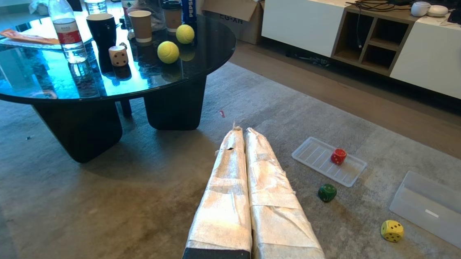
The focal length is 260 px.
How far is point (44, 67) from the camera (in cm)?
79.1
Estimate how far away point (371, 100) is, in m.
1.54
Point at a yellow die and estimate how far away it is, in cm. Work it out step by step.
Location: (391, 227)
Edge pixels: (390, 241), (394, 220)
Size in the image = sqrt((394 - 390)**2 + (241 - 220)**2) = 21 px
True size ~ 6.7 cm
Distance = focal length * true size / size in the image = 260 * 6.7 / 21 = 83.0 cm
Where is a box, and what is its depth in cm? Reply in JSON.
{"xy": [239, 13], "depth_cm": 205.4}
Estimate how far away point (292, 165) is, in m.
1.11
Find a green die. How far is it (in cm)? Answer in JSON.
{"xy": [327, 190], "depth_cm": 94.4}
